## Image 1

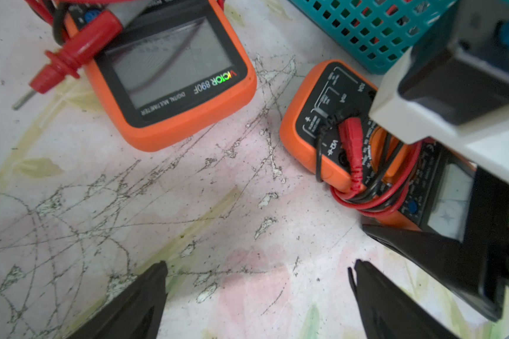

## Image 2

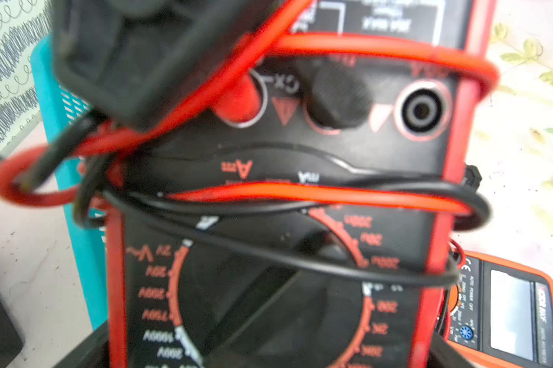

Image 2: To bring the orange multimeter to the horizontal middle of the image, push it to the left.
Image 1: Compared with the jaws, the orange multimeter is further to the left in the image.
